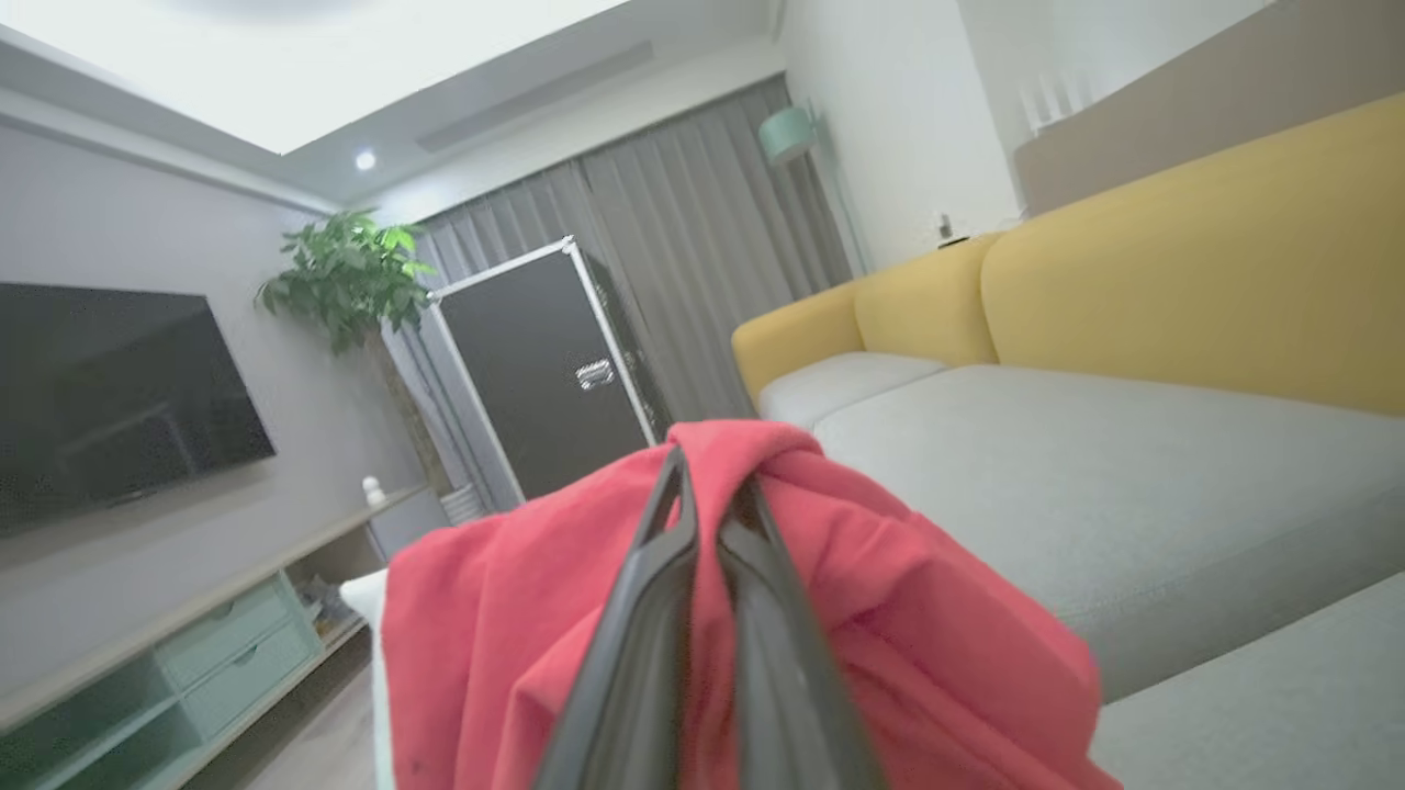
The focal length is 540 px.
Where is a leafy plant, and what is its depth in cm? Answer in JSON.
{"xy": [348, 286], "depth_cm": 262.6}
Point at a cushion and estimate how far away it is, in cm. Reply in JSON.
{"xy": [1182, 508], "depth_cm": 55.1}
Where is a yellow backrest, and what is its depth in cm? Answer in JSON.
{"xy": [1212, 278], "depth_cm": 79.5}
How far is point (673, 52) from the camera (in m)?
3.124
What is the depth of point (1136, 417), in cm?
77.0
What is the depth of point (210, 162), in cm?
240.6
